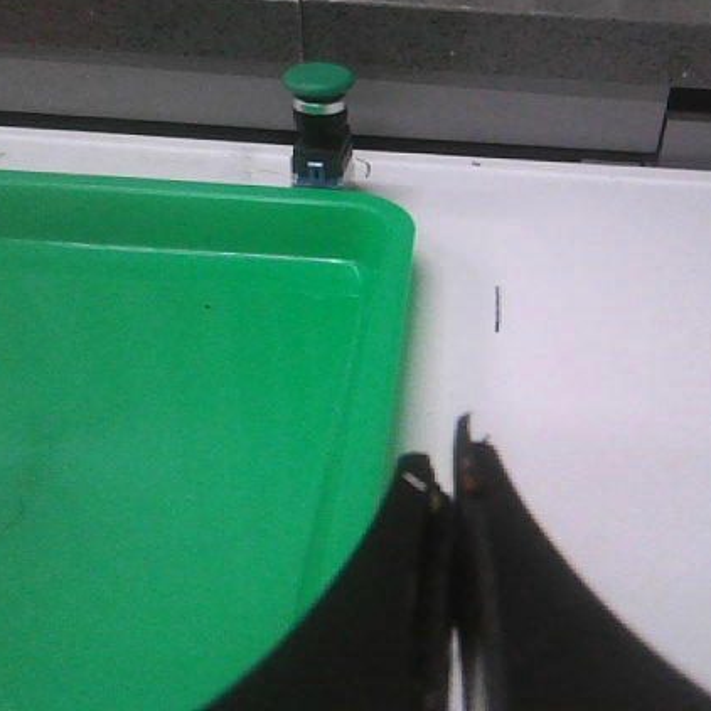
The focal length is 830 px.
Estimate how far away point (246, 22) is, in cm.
49.1
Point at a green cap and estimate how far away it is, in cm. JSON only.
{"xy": [310, 80], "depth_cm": 43.4}
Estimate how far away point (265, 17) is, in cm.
48.8
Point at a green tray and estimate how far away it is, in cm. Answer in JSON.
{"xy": [149, 366], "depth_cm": 35.1}
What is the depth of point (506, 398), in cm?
34.9
